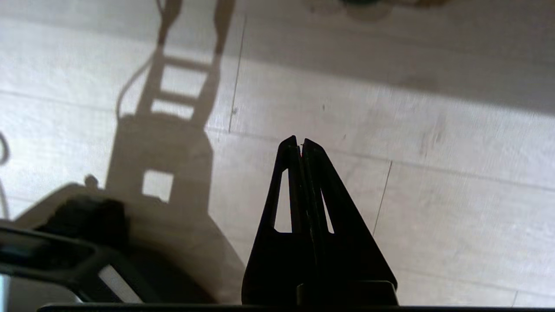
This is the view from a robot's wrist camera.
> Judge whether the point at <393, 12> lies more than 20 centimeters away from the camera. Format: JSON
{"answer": true}
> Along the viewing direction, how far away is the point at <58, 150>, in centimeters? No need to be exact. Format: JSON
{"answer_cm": 51}
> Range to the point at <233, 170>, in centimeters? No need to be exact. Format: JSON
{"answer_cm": 50}
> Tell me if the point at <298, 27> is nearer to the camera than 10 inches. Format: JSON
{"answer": false}
